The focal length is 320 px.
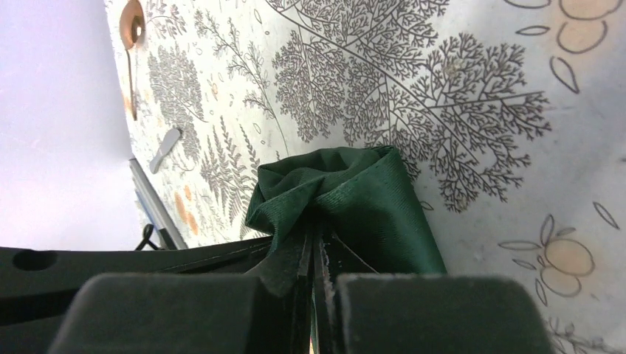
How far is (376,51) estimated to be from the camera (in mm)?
110

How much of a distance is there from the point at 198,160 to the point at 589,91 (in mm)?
274

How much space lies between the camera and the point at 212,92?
0.227 meters

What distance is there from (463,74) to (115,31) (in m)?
0.500

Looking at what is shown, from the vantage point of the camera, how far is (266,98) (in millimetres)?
172

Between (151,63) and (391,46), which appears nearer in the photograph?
(391,46)

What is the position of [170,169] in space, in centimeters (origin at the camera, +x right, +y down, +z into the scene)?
(-17.5, -1.4, 38.2)

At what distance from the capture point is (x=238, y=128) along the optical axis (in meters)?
0.209

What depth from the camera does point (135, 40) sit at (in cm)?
33.3

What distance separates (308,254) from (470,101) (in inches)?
2.50

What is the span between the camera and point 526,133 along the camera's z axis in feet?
0.263

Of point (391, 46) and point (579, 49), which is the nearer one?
point (579, 49)

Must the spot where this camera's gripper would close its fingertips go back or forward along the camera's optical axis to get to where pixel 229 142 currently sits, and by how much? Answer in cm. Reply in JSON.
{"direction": "forward", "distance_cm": 7.7}

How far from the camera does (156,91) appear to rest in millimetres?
341

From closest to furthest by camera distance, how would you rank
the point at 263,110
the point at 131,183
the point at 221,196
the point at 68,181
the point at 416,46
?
the point at 416,46 → the point at 263,110 → the point at 221,196 → the point at 68,181 → the point at 131,183

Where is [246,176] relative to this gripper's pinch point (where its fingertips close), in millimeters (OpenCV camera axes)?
(-47, -21, 69)

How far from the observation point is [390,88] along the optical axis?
109 millimetres

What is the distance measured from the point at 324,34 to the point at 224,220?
0.194 metres

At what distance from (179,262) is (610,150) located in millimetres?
121

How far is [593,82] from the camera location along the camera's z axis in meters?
0.068

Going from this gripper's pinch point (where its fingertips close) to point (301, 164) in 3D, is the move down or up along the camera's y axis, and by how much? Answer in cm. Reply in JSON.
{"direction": "up", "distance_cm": 2.5}

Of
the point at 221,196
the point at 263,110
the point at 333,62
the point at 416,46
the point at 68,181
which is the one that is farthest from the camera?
the point at 68,181

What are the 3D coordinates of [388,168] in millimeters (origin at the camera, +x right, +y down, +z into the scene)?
(24, -4, 104)

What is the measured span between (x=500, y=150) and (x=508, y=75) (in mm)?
19

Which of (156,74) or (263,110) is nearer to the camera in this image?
(263,110)

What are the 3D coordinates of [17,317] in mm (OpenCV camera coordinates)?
(-75, 34, 79)

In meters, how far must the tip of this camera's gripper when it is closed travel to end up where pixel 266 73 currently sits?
0.080
